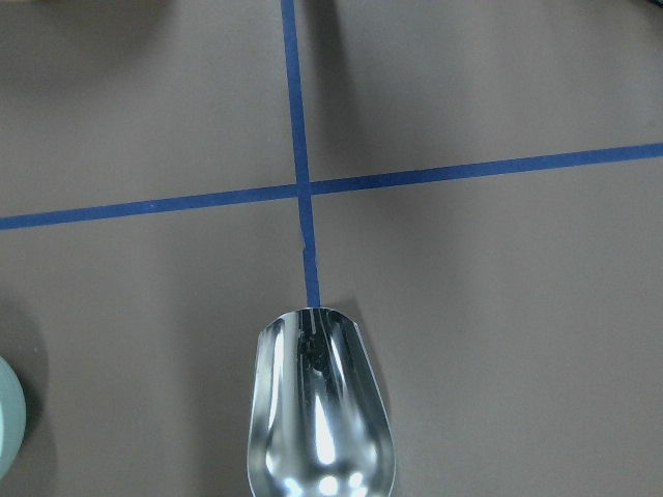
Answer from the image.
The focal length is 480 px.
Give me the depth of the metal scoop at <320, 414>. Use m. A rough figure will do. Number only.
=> 0.33
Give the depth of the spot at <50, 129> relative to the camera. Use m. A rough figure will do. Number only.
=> 0.38
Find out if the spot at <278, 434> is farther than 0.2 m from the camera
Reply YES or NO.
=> YES
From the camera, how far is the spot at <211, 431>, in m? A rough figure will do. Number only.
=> 0.36
